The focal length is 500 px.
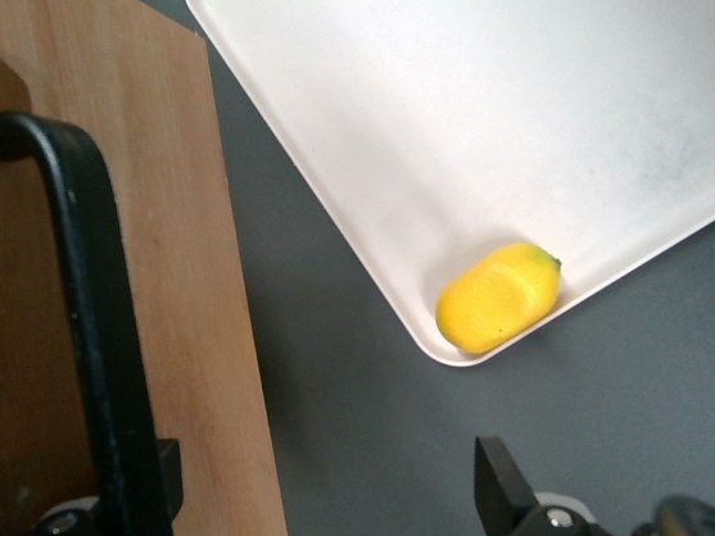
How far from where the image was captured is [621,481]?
12.40 inches

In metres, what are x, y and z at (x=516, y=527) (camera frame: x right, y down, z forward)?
(0.031, 0.050, 0.094)

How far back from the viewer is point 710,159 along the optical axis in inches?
11.12

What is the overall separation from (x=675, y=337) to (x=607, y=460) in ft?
0.30

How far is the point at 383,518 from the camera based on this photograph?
38.0 cm

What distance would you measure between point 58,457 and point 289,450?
0.30 meters

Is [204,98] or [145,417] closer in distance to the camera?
[145,417]

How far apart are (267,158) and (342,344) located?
0.517ft

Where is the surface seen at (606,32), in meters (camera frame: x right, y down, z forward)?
(0.149, -0.141, 0.297)

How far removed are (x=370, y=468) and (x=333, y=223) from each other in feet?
0.63

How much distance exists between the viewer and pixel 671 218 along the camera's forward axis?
0.29 meters

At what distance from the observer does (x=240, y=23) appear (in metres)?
0.39

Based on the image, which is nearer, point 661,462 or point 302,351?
point 661,462

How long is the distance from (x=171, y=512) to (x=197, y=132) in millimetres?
148

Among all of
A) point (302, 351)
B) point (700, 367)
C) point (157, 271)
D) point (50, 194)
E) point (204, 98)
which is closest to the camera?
point (50, 194)

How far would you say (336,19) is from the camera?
0.36 m

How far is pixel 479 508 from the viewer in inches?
4.93

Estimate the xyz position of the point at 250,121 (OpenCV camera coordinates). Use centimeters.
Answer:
(-8.5, -11.7, 39.4)

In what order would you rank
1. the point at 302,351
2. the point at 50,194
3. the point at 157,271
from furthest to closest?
the point at 302,351 > the point at 157,271 > the point at 50,194

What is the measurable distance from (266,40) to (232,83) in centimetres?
4.4

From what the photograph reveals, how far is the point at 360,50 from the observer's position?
0.35 metres

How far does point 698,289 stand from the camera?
29.1 centimetres

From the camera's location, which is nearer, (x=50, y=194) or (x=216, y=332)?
(x=50, y=194)
